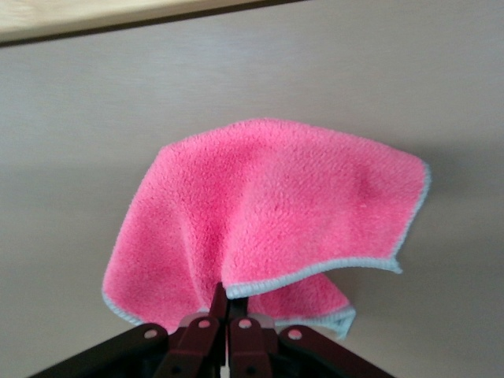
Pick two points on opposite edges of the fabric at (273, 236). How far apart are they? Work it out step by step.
Physical size ≈ 14.2 cm
Edge pixels: (132, 202), (398, 267)
Size in pixels = sqrt((398 - 132)^2 + (267 - 202)^2) = 274 px
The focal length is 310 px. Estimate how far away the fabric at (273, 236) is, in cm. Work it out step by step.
Depth = focal length * physical size / size in pixels = 310 * 14.2 / 274 = 16.1 cm
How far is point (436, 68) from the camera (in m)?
0.153
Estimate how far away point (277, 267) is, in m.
0.140
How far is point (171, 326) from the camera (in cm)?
16.0
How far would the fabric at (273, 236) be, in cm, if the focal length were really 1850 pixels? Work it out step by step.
Depth = focal length * physical size / size in pixels = 1850 * 14.2 / 274 = 95.9 cm
